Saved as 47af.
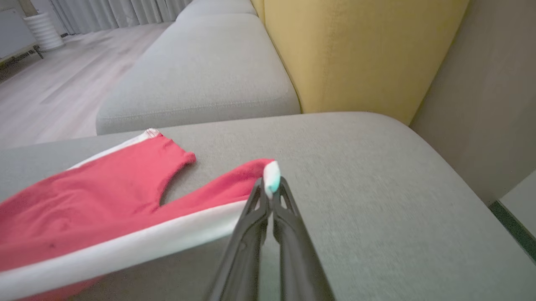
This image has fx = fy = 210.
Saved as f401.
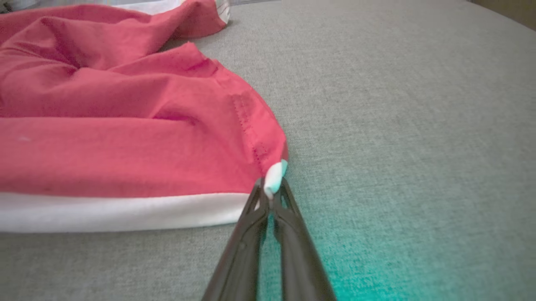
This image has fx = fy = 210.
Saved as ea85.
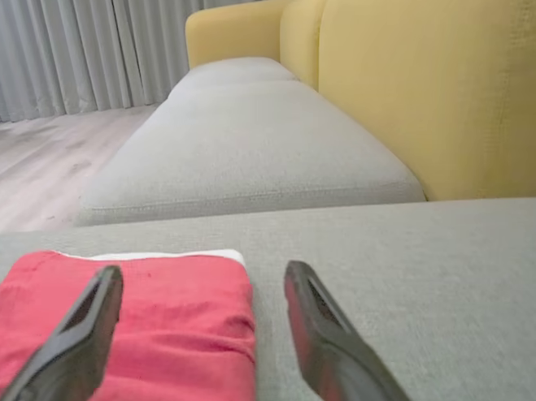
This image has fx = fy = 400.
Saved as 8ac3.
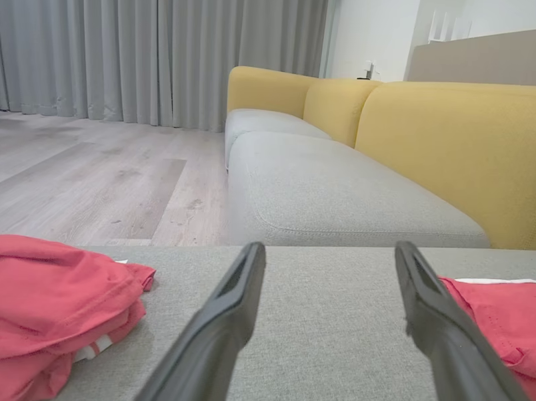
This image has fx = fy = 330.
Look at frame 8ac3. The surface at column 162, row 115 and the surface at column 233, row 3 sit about 1288 mm from each other.
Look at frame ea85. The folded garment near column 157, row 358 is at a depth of 181 mm.
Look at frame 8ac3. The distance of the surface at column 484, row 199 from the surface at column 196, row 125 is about 3314 mm.
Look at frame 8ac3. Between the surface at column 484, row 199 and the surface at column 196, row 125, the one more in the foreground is the surface at column 484, row 199.
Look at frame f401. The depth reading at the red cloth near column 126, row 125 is 108 mm.
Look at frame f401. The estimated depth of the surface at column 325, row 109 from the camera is 134 mm.
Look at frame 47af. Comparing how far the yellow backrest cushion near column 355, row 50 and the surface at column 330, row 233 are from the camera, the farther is the yellow backrest cushion near column 355, row 50.
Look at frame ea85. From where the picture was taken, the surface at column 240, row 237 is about 384 mm away.
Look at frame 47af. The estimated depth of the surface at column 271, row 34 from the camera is 1009 mm.
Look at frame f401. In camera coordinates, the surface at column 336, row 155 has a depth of 115 mm.
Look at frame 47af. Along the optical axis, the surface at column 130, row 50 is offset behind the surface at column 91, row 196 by 1808 mm.
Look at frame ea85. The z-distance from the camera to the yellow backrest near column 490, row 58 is 553 mm.
